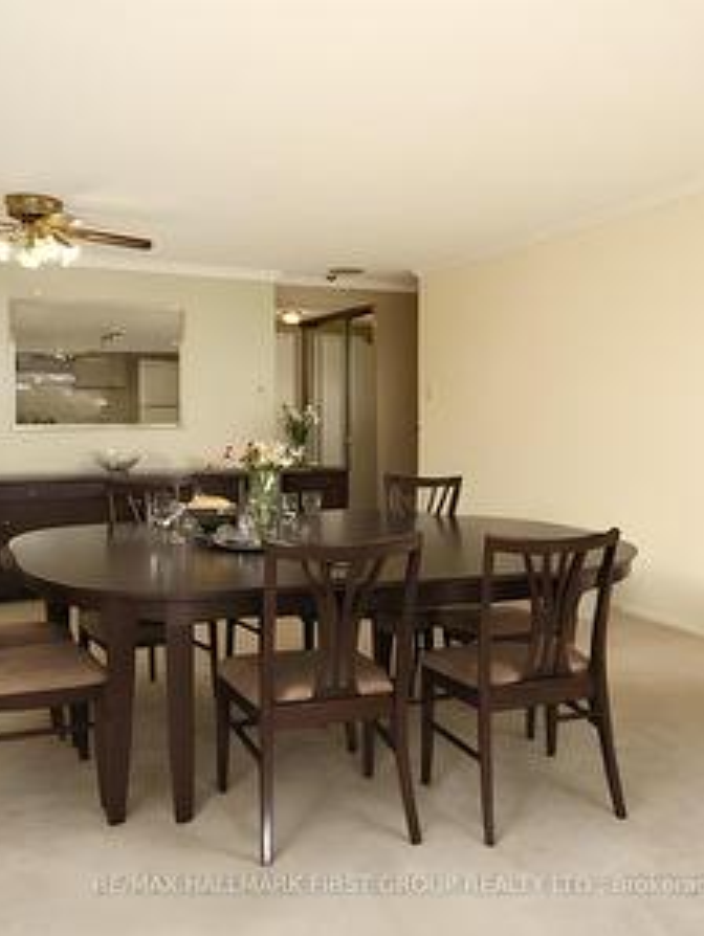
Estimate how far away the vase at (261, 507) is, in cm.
328.7
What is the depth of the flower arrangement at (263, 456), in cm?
327.2
